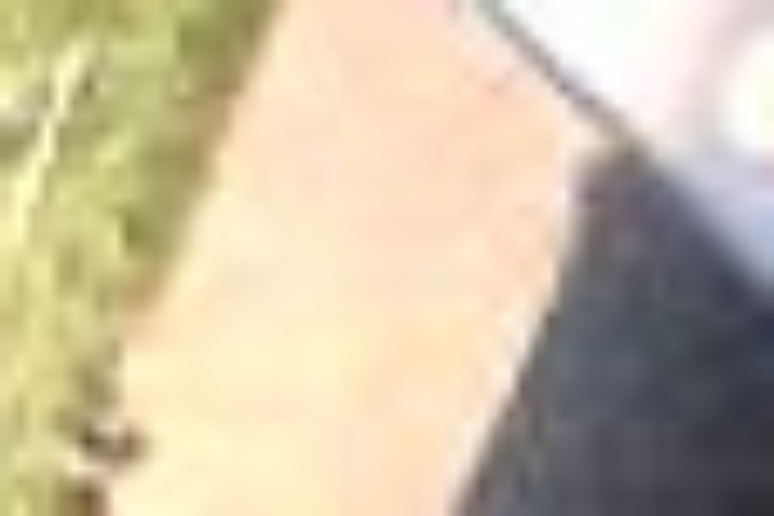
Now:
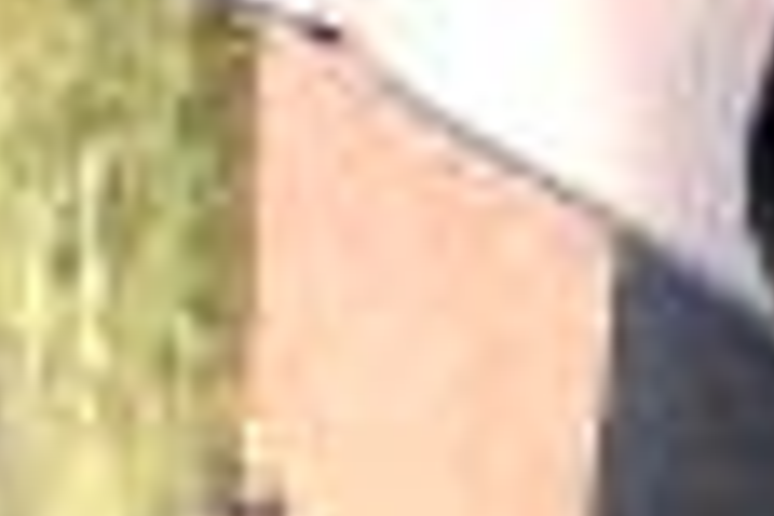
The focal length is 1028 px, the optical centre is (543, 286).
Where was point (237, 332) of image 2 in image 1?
[158, 261]
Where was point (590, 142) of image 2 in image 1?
[648, 73]
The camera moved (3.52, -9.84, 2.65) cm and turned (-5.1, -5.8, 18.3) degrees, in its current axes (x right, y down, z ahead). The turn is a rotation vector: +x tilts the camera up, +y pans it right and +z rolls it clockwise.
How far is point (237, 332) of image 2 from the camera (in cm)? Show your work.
In image 1: (158, 261)
Lens distortion: too large to triangulate
Depth ≈ 185.2 cm
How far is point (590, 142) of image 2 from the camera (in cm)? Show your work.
In image 1: (648, 73)
Lens distortion: small
With the camera's turn undone = (648, 73) rotated by (5.1, 5.8, -18.3) degrees = (666, -66)
Shift in y = -66 - 142 = -208 px
Pixels from centre = -66 - 286 = -352 px
Depth = (focal length · move down - pixels from centre · move ahead) / shift = (1028 · (-9.84) - (-352) · 2.65) / (-208) = (-10115.52 - (-932.8)) / (-208) = -9182.72 / (-208) = 44.1 cm
